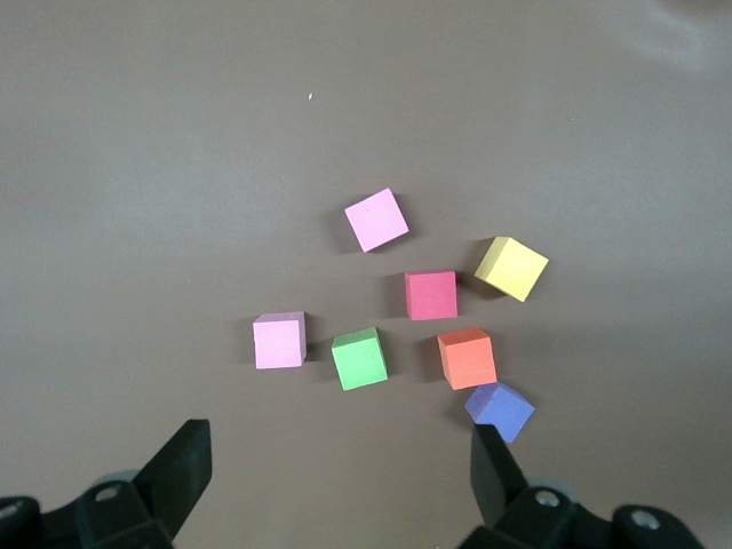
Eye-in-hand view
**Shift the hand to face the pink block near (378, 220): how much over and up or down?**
2 centimeters to the right and 10 centimeters up

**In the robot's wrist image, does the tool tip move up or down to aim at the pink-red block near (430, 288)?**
Up

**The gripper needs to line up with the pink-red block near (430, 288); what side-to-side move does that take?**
9 centimeters to the right

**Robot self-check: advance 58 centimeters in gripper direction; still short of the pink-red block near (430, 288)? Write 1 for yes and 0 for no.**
0

